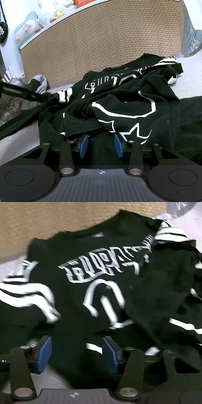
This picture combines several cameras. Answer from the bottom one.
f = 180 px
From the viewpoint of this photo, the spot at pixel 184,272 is twelve inches away.
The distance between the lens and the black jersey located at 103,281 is twelve inches.
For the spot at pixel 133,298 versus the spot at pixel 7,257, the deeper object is the spot at pixel 7,257.
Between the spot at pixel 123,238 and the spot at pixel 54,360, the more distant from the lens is the spot at pixel 123,238.
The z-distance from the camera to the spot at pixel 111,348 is five inches.
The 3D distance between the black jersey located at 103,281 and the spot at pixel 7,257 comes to eleven inches.
